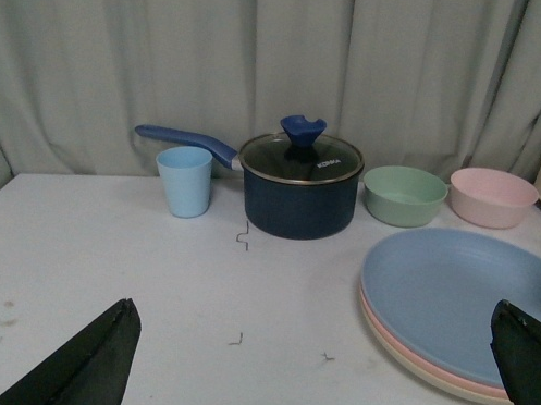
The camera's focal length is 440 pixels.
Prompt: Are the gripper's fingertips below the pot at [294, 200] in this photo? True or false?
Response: true

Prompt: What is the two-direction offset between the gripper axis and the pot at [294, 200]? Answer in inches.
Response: 1.1 right and 7.5 down

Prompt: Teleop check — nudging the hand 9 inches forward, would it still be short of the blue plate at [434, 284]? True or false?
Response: true

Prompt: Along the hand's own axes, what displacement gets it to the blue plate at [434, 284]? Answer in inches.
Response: 7.2 right, 9.7 down and 12.0 forward

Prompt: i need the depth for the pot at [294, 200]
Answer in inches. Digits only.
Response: 21.4

